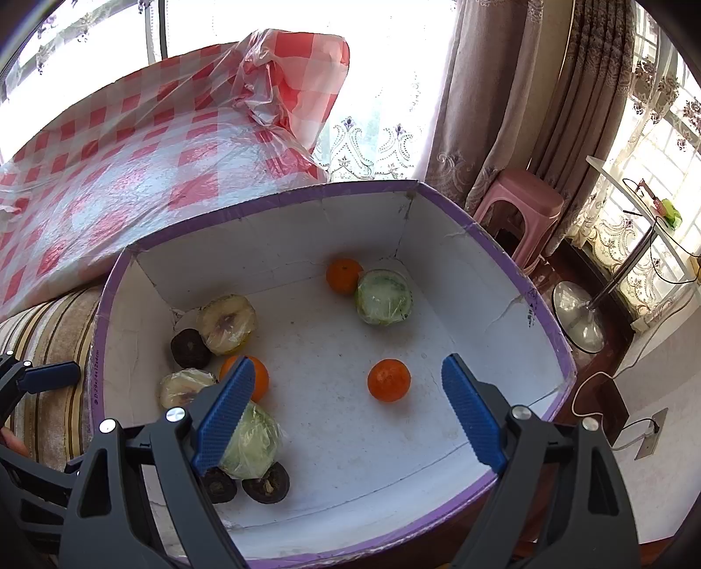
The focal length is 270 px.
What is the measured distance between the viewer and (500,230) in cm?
127.5

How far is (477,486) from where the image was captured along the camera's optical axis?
10.2 centimetres

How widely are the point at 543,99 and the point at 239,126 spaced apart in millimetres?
1228

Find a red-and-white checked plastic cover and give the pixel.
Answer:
(132, 153)

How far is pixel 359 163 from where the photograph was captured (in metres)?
1.064

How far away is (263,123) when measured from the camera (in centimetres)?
32.3

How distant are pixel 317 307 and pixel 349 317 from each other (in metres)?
0.037

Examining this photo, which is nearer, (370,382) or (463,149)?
(370,382)

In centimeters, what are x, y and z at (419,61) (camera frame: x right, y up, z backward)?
(25.0, 81.5, -68.9)

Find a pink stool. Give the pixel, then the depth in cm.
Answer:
(522,210), 81.2 cm

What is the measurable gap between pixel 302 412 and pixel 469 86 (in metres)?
0.999

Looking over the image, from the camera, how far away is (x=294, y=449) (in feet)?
0.658

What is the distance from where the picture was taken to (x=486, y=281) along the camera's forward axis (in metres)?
0.225

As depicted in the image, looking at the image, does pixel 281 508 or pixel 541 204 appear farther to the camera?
pixel 541 204

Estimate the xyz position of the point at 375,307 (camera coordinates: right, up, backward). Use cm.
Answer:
(2.5, -1.8, -25.9)

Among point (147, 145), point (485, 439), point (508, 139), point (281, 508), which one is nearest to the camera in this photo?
point (485, 439)

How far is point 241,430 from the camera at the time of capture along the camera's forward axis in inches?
6.52

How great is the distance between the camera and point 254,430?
6.76 inches

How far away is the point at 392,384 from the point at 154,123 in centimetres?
72.4
